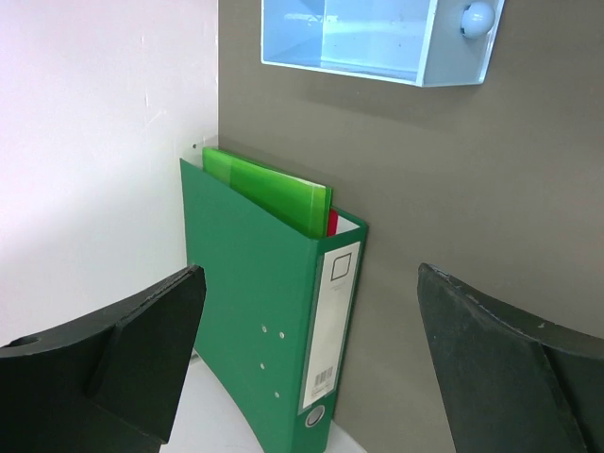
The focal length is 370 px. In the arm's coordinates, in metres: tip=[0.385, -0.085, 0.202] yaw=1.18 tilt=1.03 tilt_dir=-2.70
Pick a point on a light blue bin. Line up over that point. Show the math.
Light blue bin: pixel (403, 41)
Where the gripper would land: (512, 212)
Offset right in the picture ≈ -0.095 m
Offset up in the picture ≈ 0.124 m
Picture right, in the arm's axes = (cos(yaw), sin(yaw)) = (cos(1.18), sin(1.18)) = (0.381, 0.925)
Picture up, in the arm's axes = (-sin(yaw), cos(yaw)) = (-0.925, 0.381)
Move = offset right × picture right + offset up × picture up = -0.095 × (0.381, 0.925) + 0.124 × (-0.925, 0.381) = (-0.151, -0.041) m
Goal = tip + move = (0.385, -0.085) + (-0.151, -0.041) = (0.234, -0.126) m
Distance to move = √((-0.151)² + (-0.041)²) = 0.156 m
Already lined up (within 0.02 m)? 0.156 ≥ 0.02, so no
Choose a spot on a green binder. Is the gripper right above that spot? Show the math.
Green binder: pixel (271, 337)
Where the gripper would land: (512, 212)
Offset right in the picture ≈ -0.190 m
Offset up in the picture ≈ -0.155 m
Picture right, in the arm's axes = (cos(yaw), sin(yaw)) = (cos(1.18), sin(1.18)) = (0.381, 0.925)
Picture up, in the arm's axes = (-sin(yaw), cos(yaw)) = (-0.925, 0.381)
Move = offset right × picture right + offset up × picture up = -0.190 × (0.381, 0.925) + (-0.155) × (-0.925, 0.381) = (0.071, -0.235) m
Goal = tip + move = (0.385, -0.085) + (0.071, -0.235) = (0.456, -0.320) m
Distance to move = √(0.071² + (-0.235)²) = 0.245 m
Lined up (within 0.02 m)? 0.245 ≥ 0.02, so no
